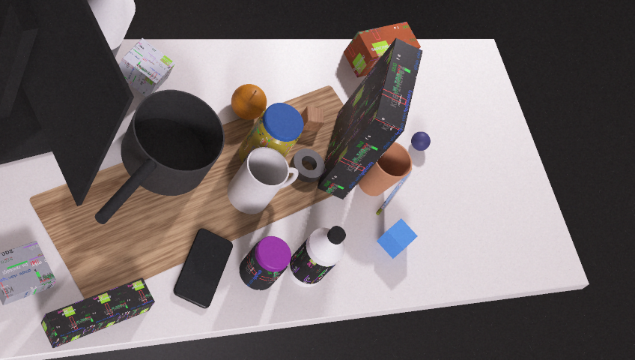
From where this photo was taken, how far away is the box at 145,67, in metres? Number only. 2.11
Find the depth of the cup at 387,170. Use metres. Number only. 2.25
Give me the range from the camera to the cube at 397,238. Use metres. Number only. 2.16
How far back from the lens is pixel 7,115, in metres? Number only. 2.00
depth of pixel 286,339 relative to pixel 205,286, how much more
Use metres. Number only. 1.11
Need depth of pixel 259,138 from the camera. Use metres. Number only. 2.08
